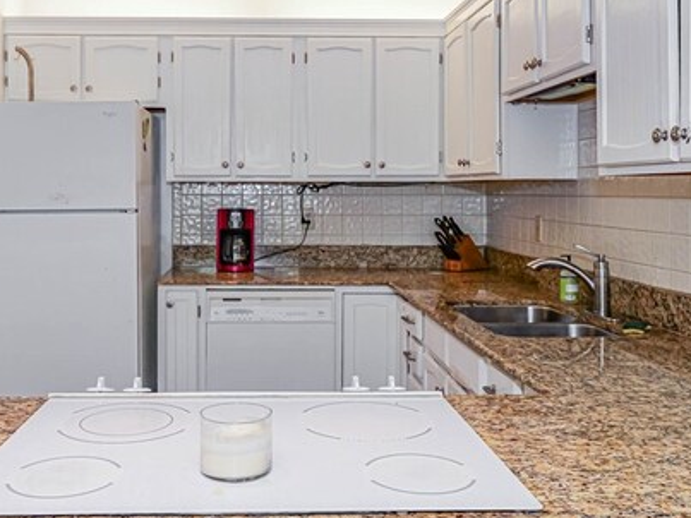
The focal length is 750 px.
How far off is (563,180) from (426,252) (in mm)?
1180

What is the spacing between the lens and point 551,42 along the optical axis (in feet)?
7.99

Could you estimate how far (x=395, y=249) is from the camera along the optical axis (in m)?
4.23

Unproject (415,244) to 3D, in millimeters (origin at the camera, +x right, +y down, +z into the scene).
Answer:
(390, -85, 4259)

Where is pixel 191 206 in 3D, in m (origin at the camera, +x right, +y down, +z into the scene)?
(-0.86, -0.29, 4.10)

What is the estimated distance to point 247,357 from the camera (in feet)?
11.6

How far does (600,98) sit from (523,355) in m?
0.74

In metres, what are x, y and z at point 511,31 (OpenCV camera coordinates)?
(0.62, -0.85, 2.82)

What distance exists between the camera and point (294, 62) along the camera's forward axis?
3.77 metres

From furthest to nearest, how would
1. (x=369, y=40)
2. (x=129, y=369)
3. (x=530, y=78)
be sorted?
(x=369, y=40) → (x=129, y=369) → (x=530, y=78)

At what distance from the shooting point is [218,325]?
11.5 ft

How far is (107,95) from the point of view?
3.68m

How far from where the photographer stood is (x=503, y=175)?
308cm

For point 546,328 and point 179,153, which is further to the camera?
point 179,153

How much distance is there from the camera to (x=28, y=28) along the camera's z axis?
141 inches

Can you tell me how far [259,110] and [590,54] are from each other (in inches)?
77.6

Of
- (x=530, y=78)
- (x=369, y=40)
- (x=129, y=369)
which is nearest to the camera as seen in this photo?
(x=530, y=78)

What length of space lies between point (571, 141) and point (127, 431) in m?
2.38

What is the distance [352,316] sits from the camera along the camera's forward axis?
357 centimetres

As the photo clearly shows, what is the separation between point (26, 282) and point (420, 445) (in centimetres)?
244

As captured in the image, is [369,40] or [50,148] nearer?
[50,148]

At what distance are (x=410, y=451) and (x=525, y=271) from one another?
262cm

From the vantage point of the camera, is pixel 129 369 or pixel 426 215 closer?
pixel 129 369
